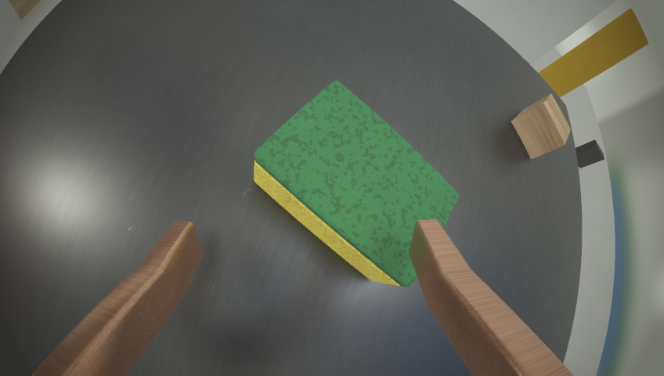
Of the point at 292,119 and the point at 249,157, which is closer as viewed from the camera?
the point at 292,119

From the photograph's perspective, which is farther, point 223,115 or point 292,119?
point 223,115

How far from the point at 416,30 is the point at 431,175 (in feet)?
0.571

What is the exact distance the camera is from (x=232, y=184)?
0.417 ft

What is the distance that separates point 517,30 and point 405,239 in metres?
0.586

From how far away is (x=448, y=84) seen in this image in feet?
0.649

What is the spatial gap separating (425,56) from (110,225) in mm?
261

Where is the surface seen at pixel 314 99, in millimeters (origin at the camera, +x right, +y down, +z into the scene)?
(-8, -39, 110)

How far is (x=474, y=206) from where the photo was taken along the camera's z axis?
6.76 inches

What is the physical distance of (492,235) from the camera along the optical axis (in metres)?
0.171

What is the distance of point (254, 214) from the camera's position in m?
0.127

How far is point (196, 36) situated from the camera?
0.462 ft

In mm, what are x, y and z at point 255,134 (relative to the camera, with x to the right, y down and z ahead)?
(-42, -30, 137)

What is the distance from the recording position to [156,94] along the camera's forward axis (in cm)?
12.4

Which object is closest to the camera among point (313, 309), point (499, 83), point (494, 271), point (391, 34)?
point (313, 309)

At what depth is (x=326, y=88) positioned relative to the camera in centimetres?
11.3

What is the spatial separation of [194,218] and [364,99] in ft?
0.415
